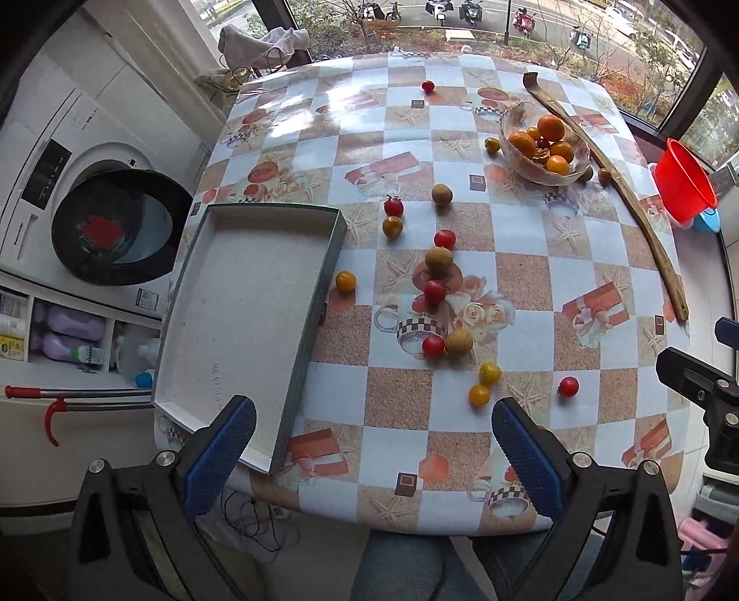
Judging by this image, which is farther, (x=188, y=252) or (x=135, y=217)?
(x=135, y=217)

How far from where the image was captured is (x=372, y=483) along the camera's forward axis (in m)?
0.257

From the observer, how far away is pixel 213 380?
1.013ft

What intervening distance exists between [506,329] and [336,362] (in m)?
0.179

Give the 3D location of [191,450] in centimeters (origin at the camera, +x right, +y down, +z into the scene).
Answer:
(-5.6, 4.2, 6.8)

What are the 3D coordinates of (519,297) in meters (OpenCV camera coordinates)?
(0.155, -0.020, 0.272)

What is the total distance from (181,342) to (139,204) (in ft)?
2.789

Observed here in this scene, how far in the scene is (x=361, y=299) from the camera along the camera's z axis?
30.1cm

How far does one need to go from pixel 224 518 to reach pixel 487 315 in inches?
46.67

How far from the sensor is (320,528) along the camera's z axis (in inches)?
29.66

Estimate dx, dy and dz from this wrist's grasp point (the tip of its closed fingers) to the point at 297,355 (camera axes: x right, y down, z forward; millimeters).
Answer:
(-70, 3, 132)

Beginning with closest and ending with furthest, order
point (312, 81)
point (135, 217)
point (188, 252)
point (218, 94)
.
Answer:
point (188, 252) < point (312, 81) < point (218, 94) < point (135, 217)

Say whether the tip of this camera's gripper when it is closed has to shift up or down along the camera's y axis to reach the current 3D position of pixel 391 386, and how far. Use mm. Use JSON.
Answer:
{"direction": "down", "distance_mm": 36}

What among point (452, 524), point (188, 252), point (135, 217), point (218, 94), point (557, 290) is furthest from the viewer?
point (135, 217)

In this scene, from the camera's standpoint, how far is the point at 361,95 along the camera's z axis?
36.7cm

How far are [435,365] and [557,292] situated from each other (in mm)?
159

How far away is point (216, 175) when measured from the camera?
388mm

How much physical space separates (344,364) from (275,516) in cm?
86.1

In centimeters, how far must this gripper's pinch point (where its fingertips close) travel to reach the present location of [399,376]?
15.4

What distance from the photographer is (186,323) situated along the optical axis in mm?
336

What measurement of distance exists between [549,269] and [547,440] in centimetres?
25.8

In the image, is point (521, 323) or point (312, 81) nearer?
point (521, 323)

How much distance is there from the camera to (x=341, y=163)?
0.343 meters

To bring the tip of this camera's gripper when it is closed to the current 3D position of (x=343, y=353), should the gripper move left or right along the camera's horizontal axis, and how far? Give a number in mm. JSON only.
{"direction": "left", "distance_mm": 30}

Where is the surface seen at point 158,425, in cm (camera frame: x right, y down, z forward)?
(-32.5, 16.6, 31.8)

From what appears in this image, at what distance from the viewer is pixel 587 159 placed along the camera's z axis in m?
0.237

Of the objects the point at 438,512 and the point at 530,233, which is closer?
the point at 438,512
